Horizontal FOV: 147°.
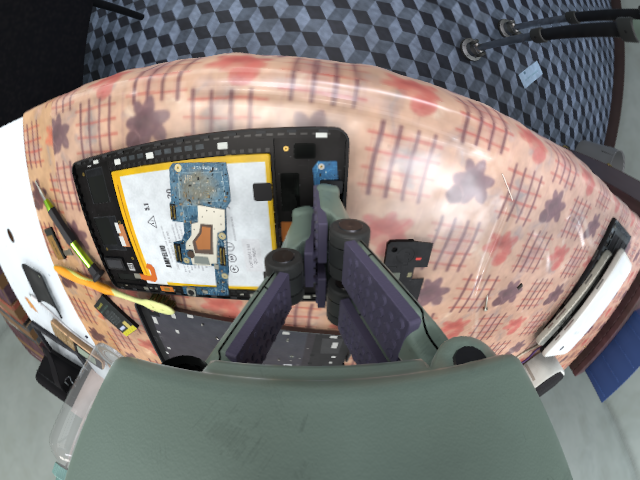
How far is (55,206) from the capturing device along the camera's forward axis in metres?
0.139

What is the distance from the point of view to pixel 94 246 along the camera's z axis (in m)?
0.161

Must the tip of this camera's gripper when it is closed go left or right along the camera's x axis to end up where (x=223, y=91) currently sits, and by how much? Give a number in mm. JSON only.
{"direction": "left", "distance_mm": 51}

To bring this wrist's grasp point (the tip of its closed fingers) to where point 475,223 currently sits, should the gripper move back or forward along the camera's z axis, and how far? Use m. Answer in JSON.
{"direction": "forward", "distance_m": 0.028}

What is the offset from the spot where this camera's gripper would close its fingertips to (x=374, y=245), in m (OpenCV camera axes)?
(0.039, 0.007, 0.035)

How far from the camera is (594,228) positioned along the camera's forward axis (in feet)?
0.532

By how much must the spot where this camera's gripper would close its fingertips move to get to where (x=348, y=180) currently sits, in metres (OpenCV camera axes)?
(0.019, -0.032, 0.012)

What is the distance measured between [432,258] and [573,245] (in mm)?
194

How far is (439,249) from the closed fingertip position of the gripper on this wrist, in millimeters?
98

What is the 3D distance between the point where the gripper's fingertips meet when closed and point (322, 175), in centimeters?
3.4

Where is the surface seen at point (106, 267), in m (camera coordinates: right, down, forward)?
(-0.192, 0.025, 0.167)

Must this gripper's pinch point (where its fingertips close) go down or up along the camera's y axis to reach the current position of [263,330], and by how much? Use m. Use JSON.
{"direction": "down", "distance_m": 0.030}

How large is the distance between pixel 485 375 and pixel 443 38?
1.051m

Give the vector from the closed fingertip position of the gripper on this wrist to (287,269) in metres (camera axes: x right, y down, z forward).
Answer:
(-0.009, 0.014, -0.042)

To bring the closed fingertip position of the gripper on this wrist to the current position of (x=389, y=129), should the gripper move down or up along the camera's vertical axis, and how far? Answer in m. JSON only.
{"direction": "up", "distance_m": 0.059}

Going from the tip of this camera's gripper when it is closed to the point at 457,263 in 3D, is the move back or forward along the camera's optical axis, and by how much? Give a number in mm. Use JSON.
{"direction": "forward", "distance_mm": 45}

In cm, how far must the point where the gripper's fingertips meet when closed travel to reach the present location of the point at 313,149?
4.6

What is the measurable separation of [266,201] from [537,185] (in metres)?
0.204

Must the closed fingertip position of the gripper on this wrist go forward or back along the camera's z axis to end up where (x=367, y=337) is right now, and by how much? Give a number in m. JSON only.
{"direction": "back", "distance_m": 0.053}

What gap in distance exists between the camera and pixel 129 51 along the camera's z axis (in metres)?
0.585
